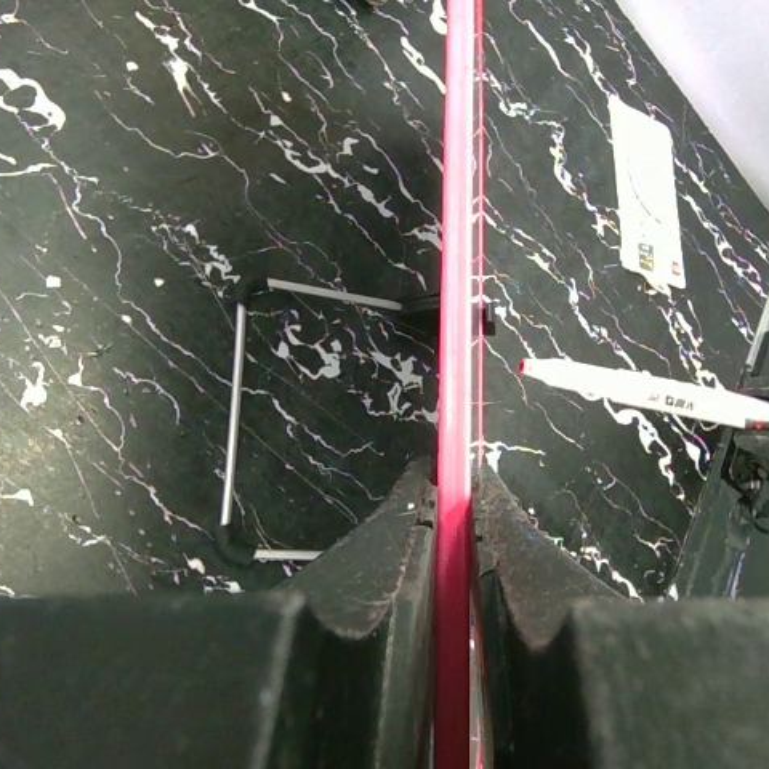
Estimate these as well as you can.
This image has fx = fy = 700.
### The thin metal rod at (274,284) sideways from the fingers: how far?
Left: 4.2 inches.

### Could you tell me how far to the left or right the white marker at (708,404) is from the fingers?
Right: 3.0 inches.

### Along the tool's pointing axis, how far past the tip is the thin metal rod at (274,284)?
8.6 inches.

### How much reach is still needed along the approach axis to get level with the white marker at (708,404)?
1.9 inches.

